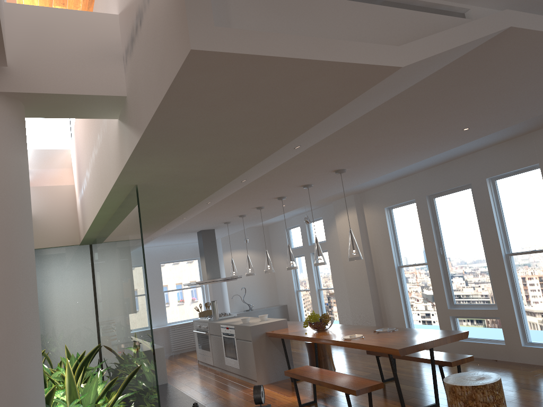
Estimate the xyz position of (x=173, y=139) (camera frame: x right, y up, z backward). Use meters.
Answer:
(-0.50, 0.33, -2.38)

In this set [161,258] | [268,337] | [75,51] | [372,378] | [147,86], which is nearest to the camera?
[147,86]

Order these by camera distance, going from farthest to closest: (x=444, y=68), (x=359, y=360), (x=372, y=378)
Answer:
(x=359, y=360)
(x=372, y=378)
(x=444, y=68)

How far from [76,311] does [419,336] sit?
14.2ft

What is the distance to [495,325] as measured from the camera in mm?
6199

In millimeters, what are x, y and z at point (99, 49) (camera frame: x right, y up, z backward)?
(-917, 824, -2515)

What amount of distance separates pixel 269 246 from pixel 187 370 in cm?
407

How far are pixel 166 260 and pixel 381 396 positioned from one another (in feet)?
23.3

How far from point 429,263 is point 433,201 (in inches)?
36.8

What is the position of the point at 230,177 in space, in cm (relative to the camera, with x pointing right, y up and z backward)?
(-30, 19, -346)

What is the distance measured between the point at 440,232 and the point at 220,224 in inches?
148

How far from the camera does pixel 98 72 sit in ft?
8.16

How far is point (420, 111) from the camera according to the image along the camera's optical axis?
3.41 m

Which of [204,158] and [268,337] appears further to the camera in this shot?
[268,337]

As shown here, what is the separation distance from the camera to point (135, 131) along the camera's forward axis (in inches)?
93.8

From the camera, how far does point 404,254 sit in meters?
7.72

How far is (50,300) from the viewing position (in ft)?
19.9

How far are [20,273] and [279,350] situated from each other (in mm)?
5132

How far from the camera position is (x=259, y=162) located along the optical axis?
3.15 meters

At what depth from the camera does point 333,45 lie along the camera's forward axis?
1.75m

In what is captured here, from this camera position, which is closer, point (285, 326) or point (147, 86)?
point (147, 86)

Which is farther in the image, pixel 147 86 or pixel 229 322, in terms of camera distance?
pixel 229 322

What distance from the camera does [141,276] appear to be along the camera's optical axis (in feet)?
10.7
